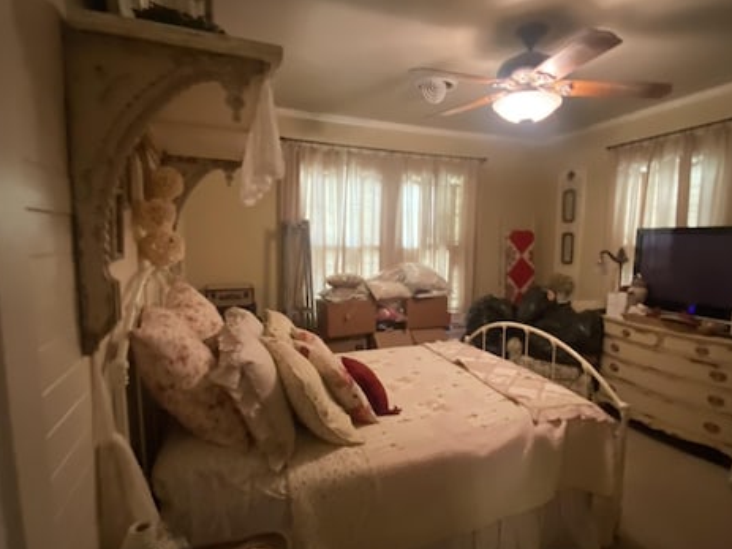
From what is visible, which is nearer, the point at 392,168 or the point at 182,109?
the point at 182,109

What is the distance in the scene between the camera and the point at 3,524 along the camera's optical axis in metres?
0.55

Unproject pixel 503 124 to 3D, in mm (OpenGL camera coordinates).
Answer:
(1422, 1531, -4068)

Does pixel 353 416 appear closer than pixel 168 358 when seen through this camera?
No

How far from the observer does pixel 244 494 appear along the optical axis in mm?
1264

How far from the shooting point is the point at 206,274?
12.4 feet

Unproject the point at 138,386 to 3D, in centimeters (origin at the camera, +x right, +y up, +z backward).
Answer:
(-78, -39, -145)

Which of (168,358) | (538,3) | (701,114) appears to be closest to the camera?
(168,358)

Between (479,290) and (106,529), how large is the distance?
4.08 m

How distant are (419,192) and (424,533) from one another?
3.40m

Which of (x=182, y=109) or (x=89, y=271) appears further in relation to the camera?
(x=182, y=109)

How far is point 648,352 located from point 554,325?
78cm

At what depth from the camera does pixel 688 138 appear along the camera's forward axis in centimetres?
306

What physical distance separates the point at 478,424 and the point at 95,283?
137 centimetres

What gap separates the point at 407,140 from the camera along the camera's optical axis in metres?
4.22

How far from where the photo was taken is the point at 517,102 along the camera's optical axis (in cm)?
215

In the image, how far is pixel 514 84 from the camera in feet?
6.90

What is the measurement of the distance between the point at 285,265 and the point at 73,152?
3.05m

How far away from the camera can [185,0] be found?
1.15 metres

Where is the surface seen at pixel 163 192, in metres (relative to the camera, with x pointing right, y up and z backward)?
(-0.82, 0.34, -1.74)

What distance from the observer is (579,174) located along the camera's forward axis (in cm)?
417

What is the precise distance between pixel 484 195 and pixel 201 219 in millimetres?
2948

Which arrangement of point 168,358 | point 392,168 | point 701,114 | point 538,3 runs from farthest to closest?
point 392,168
point 701,114
point 538,3
point 168,358
